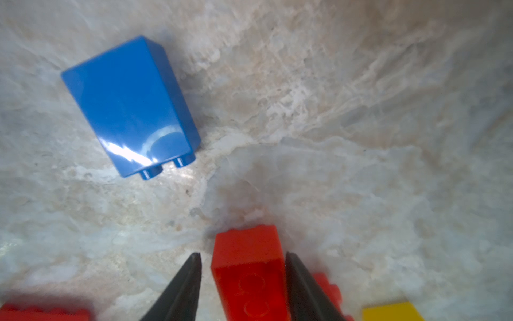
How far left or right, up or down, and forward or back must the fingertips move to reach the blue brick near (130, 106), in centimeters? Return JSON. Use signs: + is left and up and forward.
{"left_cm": 3.9, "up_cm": 7.5, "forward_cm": 0.4}

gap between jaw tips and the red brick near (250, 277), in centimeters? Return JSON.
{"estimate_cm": 1.6}

